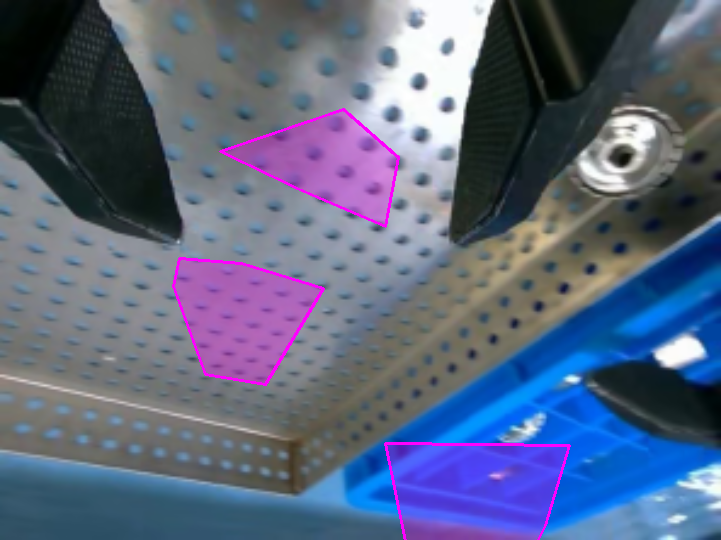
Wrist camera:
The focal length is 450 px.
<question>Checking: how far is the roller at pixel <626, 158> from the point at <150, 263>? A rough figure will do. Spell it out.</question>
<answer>Twenty-one centimetres</answer>
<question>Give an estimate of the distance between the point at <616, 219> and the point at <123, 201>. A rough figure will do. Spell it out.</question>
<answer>Twenty centimetres</answer>
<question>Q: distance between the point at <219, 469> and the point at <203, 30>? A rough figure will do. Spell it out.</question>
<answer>Twenty-six centimetres</answer>
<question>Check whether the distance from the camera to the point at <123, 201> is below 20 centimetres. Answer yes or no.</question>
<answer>Yes</answer>
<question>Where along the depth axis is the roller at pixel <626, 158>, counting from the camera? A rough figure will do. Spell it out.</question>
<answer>Eighteen centimetres</answer>
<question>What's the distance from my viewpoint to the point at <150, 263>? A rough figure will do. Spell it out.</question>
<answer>Twenty centimetres</answer>
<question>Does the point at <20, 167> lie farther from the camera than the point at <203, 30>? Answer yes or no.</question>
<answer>Yes</answer>
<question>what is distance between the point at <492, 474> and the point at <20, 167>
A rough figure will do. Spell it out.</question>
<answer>Thirty-four centimetres</answer>
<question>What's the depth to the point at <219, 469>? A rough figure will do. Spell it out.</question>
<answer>Twenty-nine centimetres</answer>
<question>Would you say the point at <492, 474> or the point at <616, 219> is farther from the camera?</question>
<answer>The point at <492, 474></answer>
